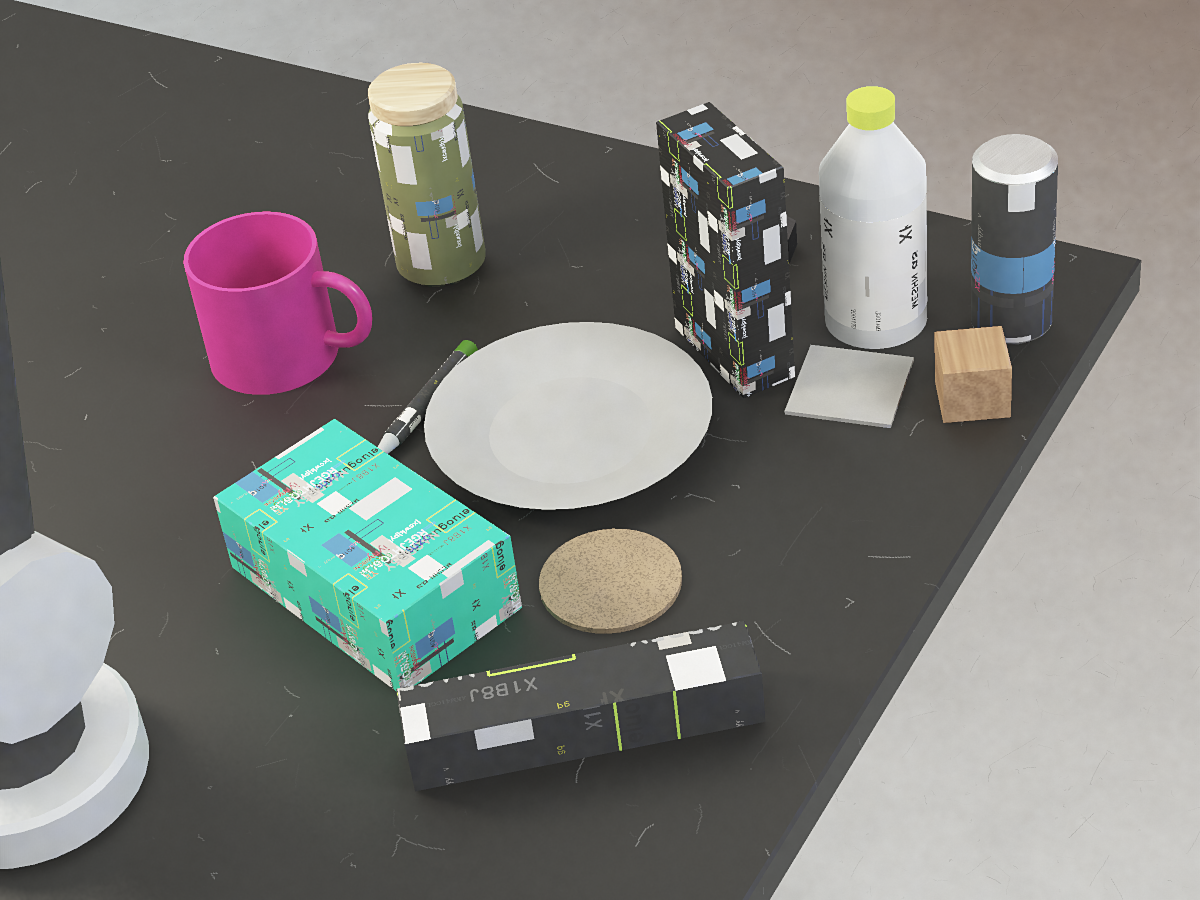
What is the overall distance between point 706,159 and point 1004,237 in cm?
19.8

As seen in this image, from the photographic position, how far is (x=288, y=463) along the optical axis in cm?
143.7

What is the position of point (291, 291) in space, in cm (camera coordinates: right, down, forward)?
(-20.1, -10.3, 154.4)

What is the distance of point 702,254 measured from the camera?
1504 mm

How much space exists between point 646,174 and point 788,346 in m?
0.266

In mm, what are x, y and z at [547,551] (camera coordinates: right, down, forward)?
(-32, 62, 1445)

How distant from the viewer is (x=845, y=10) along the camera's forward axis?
306.2cm

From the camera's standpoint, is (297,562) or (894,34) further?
(894,34)

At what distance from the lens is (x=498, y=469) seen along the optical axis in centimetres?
149.6

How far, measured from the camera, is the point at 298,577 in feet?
4.551

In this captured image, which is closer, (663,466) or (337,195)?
(663,466)

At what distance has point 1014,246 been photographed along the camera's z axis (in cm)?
149.4

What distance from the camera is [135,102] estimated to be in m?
1.883

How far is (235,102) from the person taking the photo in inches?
73.59

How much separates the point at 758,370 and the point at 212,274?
37.8cm

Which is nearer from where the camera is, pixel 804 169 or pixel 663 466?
pixel 663 466

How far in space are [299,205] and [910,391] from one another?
0.499m

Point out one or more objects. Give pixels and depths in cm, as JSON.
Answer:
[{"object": "tile", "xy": [849, 386], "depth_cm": 153.0}, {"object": "coaster", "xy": [610, 581], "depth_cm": 141.4}]
